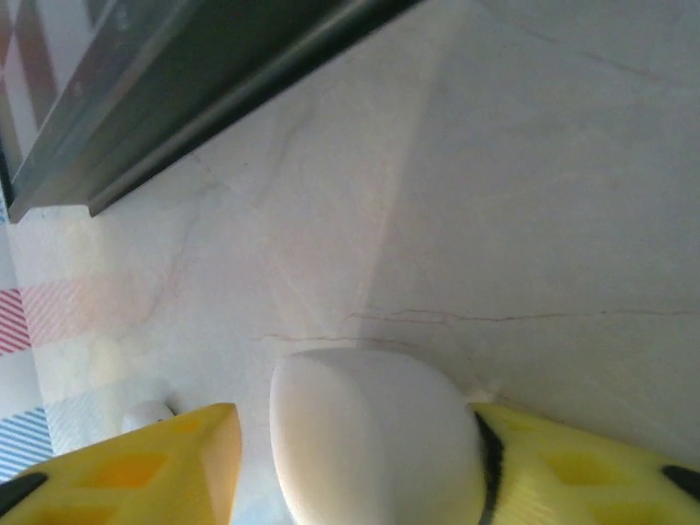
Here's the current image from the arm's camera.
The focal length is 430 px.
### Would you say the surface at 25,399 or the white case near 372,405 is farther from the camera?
surface at 25,399

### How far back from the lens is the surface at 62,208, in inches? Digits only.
12.6

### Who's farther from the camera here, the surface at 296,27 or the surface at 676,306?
surface at 296,27

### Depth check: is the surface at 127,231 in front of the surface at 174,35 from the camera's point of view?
no

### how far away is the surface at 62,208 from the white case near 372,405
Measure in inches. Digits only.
13.0

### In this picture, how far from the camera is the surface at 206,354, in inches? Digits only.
7.3

